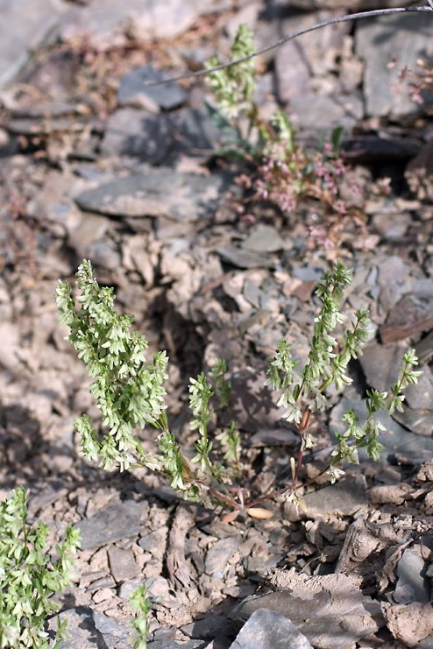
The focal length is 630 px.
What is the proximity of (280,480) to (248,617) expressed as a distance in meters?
0.70

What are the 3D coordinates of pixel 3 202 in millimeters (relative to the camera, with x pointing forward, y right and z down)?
(4921, -1644, -939)

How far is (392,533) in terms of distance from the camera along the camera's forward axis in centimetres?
221

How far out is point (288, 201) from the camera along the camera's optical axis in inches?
142

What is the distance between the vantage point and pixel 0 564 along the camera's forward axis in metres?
1.80

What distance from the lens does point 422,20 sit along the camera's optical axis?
4.46m

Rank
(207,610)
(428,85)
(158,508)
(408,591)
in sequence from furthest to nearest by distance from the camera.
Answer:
(428,85), (158,508), (207,610), (408,591)

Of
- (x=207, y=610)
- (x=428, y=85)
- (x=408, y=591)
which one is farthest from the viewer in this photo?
(x=428, y=85)

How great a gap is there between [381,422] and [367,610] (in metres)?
0.95

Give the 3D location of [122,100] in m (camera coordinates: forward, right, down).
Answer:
(5.06, -0.75, -1.78)

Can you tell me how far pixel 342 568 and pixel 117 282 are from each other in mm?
2512

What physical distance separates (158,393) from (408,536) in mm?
999

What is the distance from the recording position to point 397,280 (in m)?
3.33

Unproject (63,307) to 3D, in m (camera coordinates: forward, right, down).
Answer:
(2.13, -0.51, -0.06)

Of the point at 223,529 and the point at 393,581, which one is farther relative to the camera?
the point at 223,529

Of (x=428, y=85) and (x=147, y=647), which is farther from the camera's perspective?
(x=428, y=85)

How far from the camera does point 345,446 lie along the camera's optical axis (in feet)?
7.38

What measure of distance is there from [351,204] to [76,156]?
7.32 ft

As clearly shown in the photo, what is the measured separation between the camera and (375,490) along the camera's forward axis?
8.07ft

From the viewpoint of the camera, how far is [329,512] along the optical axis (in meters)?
2.49

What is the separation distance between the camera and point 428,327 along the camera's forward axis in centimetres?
310

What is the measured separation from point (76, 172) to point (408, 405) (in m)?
3.11

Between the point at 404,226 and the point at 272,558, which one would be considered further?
the point at 404,226
